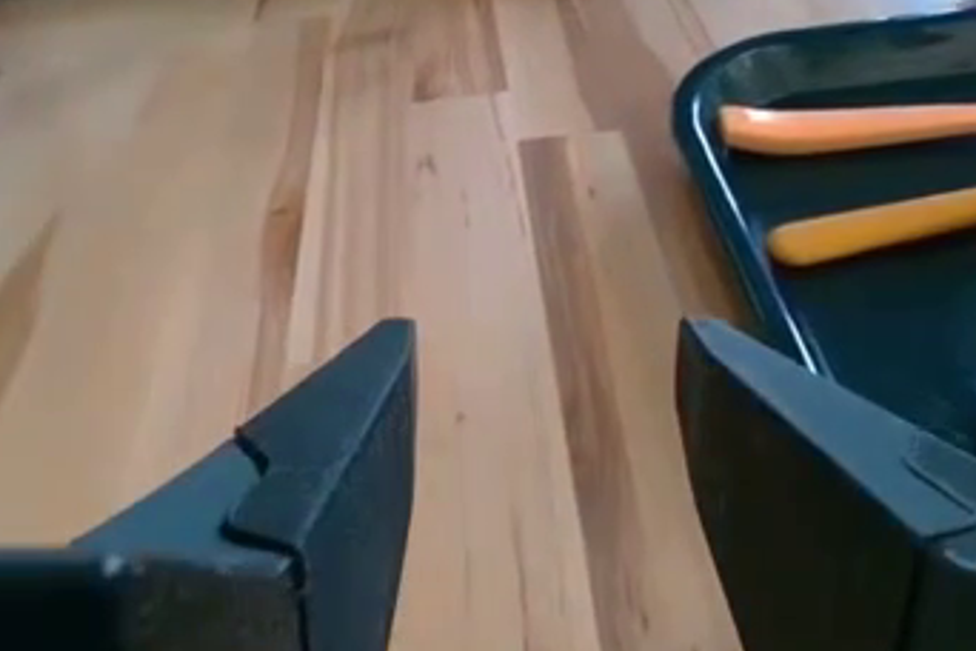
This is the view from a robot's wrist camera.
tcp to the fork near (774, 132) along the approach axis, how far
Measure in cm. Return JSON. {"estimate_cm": 24.6}
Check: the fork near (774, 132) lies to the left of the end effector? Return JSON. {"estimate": false}
